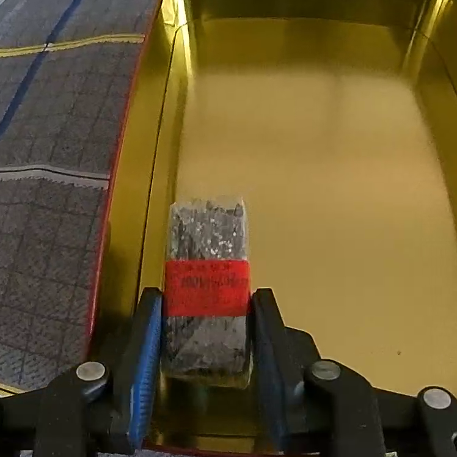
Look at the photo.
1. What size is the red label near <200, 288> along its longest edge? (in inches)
Probably 1.0 inches.
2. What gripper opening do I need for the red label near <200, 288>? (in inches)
Something like 0.7 inches.
